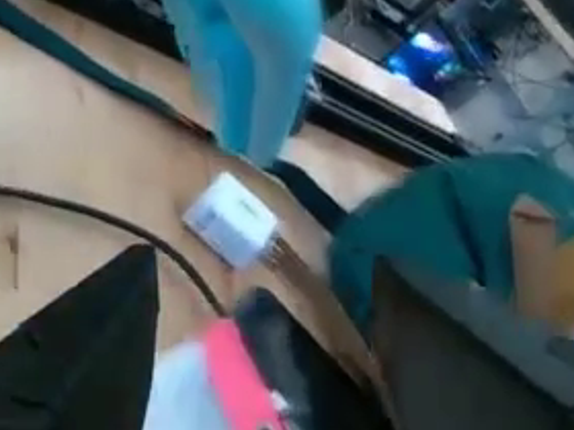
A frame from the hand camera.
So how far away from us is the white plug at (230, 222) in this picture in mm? Around 365 mm.
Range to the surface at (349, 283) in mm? 402 mm from the camera.
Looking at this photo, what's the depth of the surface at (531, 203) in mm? I'd say 426 mm.
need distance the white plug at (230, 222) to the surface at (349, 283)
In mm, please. Around 85 mm.
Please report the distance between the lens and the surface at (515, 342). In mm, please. I'd estimate 77 mm.
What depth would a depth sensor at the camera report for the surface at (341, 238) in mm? The surface at (341, 238) sits about 430 mm away.
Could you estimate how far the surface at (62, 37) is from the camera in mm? I'd say 381 mm.
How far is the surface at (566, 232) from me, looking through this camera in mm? 422 mm.
